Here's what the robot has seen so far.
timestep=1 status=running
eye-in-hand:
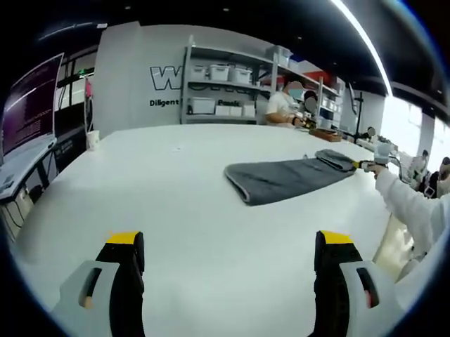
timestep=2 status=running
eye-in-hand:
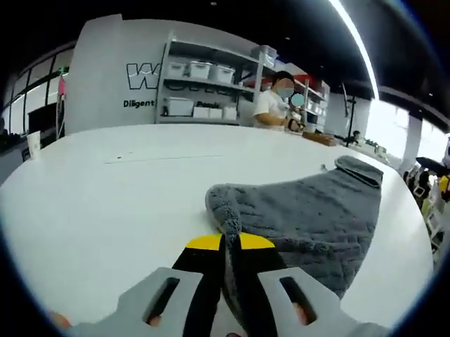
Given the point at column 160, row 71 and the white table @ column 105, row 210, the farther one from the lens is the point at column 160, row 71.
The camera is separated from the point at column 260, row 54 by 195.3 cm.
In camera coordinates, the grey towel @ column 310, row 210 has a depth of 15.7 cm.
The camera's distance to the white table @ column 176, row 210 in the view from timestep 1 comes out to 23.9 cm.
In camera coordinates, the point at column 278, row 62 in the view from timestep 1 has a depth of 221.1 cm.
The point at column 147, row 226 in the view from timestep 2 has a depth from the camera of 12.0 cm.
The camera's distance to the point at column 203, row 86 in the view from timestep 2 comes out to 236.6 cm.
